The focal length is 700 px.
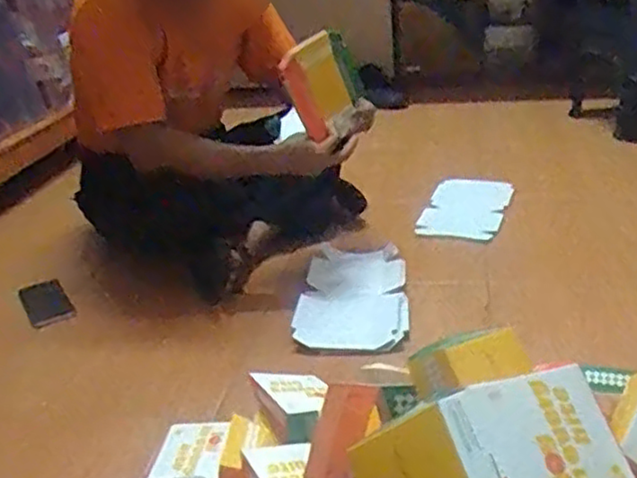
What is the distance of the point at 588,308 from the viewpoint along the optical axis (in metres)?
1.21

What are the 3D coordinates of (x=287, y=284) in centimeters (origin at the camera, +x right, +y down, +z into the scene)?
(-5.6, 8.4, 130.8)

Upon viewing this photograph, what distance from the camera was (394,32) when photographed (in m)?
2.51

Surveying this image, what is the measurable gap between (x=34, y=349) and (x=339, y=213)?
65.2cm

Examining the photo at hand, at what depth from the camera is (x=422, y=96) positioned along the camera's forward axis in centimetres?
246.2

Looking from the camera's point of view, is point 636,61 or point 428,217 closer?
point 428,217

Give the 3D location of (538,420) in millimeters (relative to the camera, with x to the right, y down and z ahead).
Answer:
(165, 136, 520)

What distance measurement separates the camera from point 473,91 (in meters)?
2.37

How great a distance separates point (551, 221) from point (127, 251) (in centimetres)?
90.6

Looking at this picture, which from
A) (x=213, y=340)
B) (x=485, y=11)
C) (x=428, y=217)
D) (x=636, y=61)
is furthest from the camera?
(x=485, y=11)

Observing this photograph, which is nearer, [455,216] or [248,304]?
[248,304]

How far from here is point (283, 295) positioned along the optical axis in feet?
4.24

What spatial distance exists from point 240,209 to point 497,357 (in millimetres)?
858

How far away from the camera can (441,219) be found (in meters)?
1.46

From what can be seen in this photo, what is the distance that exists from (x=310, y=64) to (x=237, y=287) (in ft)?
1.43

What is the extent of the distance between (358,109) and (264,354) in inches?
19.49

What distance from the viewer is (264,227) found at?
145.0 centimetres

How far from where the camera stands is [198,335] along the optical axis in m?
1.22

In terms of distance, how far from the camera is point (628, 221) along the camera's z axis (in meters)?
1.52

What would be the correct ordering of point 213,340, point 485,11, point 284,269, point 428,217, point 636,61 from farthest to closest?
point 485,11 → point 636,61 → point 428,217 → point 284,269 → point 213,340

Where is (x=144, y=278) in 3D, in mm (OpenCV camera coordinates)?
(-376, 87, 1541)

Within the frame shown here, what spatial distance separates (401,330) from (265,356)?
0.22 meters

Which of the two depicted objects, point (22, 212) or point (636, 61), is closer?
point (22, 212)
